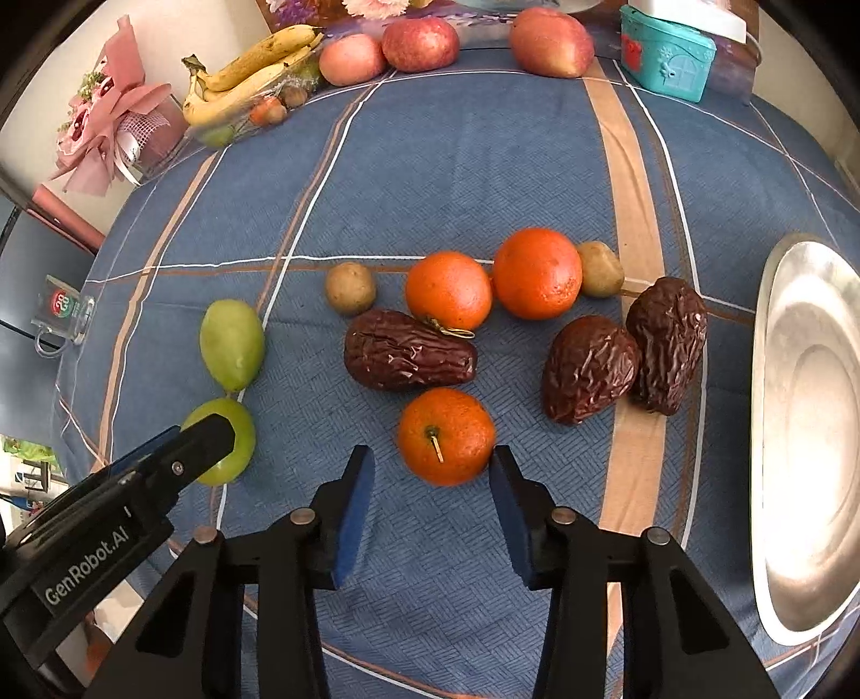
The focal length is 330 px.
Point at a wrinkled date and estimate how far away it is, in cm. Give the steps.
Pixel: (409, 349)
Edges: (344, 342), (476, 369)
Span in pixels = √((476 − 344)² + (369 − 342)²) = 135 px
Actual span ≈ 5.2 cm
Depth = focal length × actual span / span in pixels = 330 × 5.2 / 135 = 12.7 cm
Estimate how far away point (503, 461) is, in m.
0.101
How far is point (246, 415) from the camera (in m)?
0.146
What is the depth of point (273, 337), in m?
0.170
